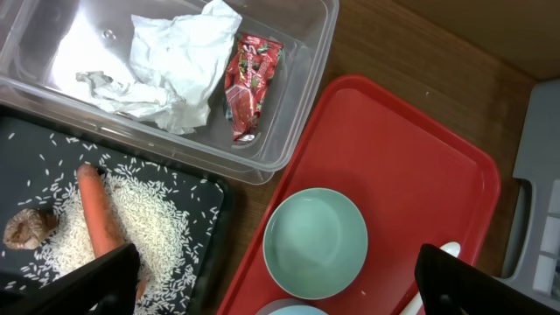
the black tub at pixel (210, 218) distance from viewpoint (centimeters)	32.8
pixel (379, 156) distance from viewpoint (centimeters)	38.0
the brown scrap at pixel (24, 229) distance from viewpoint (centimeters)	26.4
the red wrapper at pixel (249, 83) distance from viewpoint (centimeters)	32.4
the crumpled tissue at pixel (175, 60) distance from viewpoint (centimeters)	30.1
